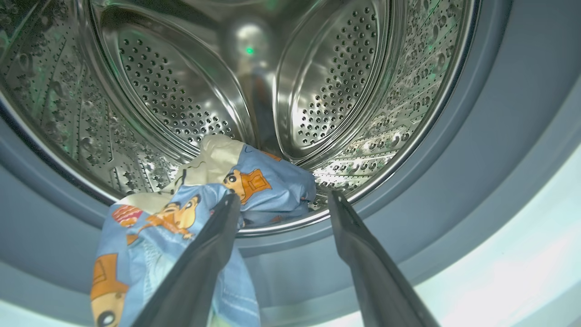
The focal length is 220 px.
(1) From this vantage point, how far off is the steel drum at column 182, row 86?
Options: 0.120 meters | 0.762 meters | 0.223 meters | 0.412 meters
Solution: 0.412 meters
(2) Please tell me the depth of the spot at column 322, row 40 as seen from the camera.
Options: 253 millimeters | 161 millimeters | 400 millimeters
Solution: 400 millimeters
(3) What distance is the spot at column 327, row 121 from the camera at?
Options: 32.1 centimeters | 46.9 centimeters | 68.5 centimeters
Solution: 46.9 centimeters
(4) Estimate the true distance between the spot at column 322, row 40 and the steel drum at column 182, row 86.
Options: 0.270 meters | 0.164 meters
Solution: 0.270 meters
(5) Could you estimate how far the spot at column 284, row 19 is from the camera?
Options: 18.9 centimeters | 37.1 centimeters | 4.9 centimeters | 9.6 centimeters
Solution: 37.1 centimeters
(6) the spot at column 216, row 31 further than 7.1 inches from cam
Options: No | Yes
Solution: Yes
